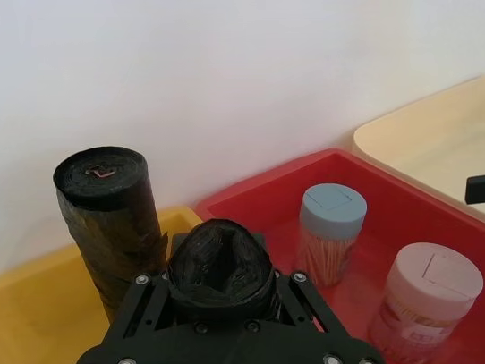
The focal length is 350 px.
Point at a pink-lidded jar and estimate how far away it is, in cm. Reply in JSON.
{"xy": [434, 285], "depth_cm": 21.0}
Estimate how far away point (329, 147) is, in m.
0.393
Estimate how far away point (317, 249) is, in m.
0.283
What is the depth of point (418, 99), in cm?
44.4
